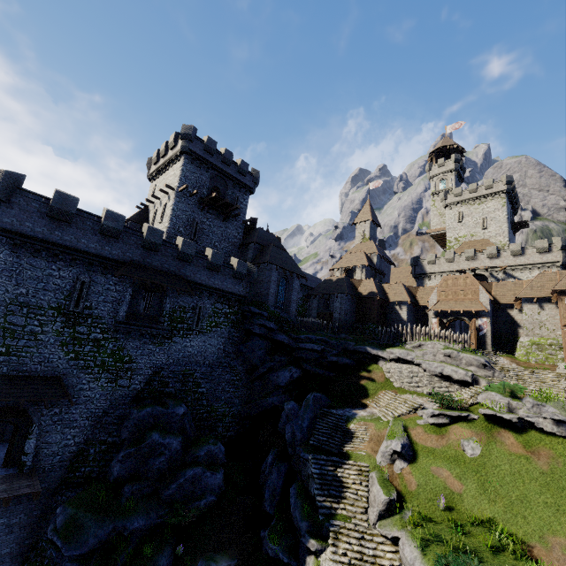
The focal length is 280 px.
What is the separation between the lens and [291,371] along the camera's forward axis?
1128 inches

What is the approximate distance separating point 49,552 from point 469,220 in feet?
224

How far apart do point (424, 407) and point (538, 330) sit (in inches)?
660

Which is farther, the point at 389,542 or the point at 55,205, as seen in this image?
the point at 55,205

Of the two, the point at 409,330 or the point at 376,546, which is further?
the point at 409,330

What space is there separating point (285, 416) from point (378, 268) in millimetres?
31307

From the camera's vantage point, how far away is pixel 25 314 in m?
17.8

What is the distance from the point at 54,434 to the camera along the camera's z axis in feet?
60.2

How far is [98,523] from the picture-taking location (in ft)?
51.4

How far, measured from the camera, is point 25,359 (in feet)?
57.8

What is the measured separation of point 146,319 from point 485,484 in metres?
25.3

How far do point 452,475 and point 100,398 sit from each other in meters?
23.7

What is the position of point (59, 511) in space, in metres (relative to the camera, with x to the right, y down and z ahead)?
(-12.65, 12.95, 16.03)

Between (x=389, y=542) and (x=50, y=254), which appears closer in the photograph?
(x=389, y=542)

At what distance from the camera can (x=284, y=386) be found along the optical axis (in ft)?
92.6

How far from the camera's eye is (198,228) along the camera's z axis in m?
32.8

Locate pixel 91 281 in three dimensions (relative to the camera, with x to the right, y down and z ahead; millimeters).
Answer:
(-13806, -96, 20406)

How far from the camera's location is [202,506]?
62.2 ft

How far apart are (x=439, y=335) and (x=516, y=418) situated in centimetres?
1302

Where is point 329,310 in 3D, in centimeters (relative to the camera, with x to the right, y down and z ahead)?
(651, 391, 3969)

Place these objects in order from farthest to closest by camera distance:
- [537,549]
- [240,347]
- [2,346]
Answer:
[240,347] → [2,346] → [537,549]

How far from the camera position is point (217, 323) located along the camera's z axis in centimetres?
2766

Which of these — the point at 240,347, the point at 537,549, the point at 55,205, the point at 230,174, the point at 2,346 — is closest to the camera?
the point at 537,549
